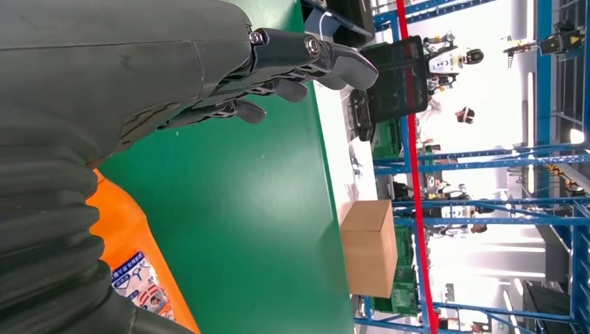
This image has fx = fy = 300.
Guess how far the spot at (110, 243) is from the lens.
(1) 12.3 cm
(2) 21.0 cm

(2)

